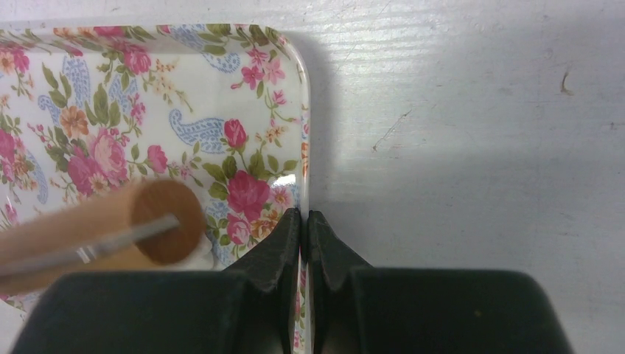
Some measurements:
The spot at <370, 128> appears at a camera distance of 12.9 cm.
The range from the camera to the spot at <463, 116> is 11.5 cm.
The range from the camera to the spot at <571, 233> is 11.3 cm.
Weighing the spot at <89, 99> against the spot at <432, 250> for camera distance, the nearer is the spot at <432, 250>.
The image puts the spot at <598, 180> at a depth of 10.6 cm.
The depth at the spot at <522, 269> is 12.3 cm.
